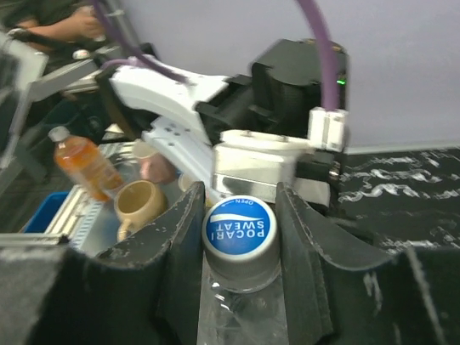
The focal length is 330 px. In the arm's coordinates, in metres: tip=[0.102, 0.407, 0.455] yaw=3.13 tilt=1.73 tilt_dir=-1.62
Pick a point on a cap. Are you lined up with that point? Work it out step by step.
Cap: pixel (240, 234)
Where the gripper would land if it went straight down: below the image
Offset right in the image ≈ 0.001 m
Offset up in the image ≈ -0.031 m, after correcting for the viewing angle (in raw pixels, the point is above the landing spot)
Image right, in the arm's axes = (cos(yaw), sin(yaw)) = (cos(3.13), sin(3.13)) = (-1.000, 0.012)
Image up, in the arm's axes = (-sin(yaw), cos(yaw)) = (-0.012, -1.000)
Move = offset right * image right + offset up * image up = 0.001 * (-1.000, 0.012) + (-0.031) * (-0.012, -1.000) = (-0.001, 0.031) m
Target = tip + move = (0.102, 0.407) + (-0.001, 0.031) = (0.101, 0.438) m
Distance to move = sqrt((-0.001)^2 + 0.031^2) = 0.031 m
Lined up (within 0.02 m)? 0.031 >= 0.02, so no
